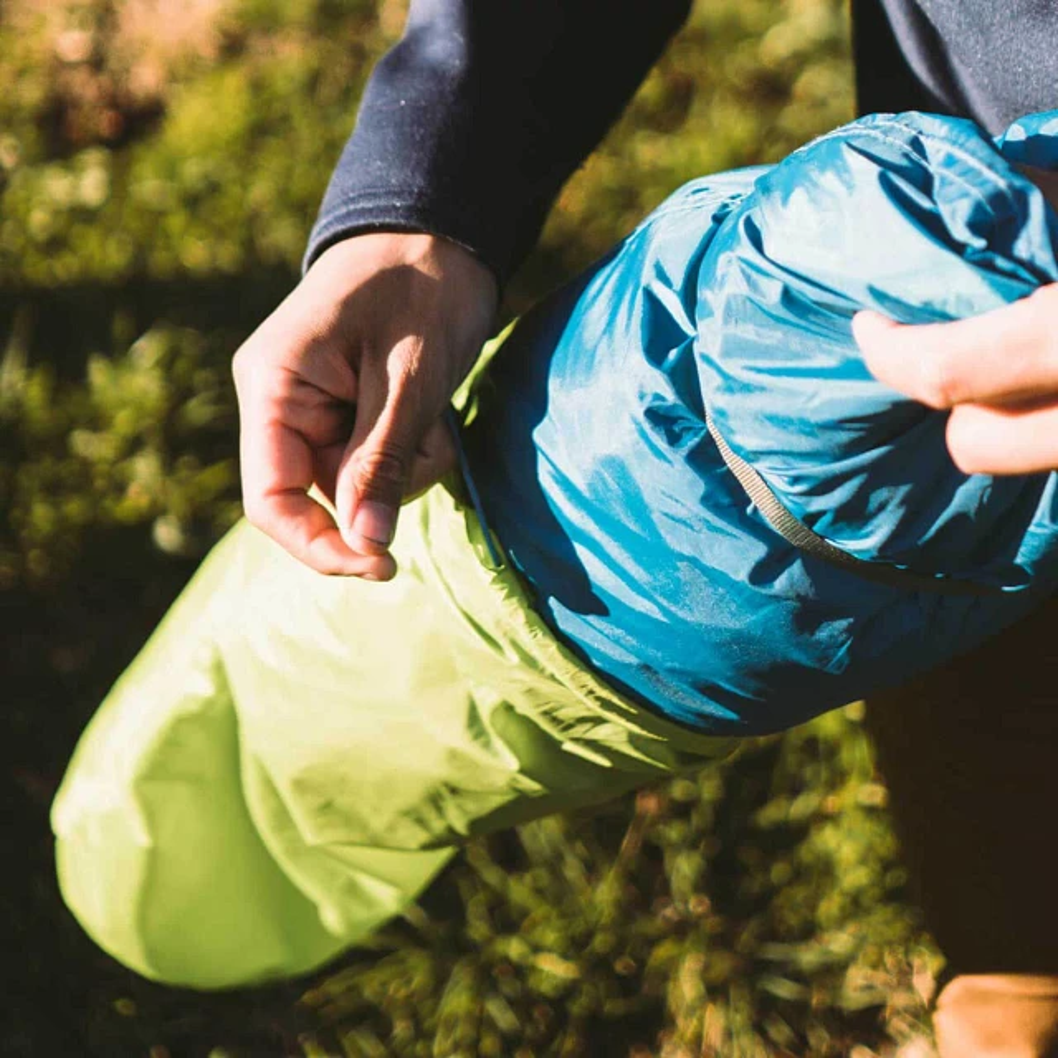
Edge to edge, the lime green stuff sack seen at (331, 754) spans 14.7 centimeters.
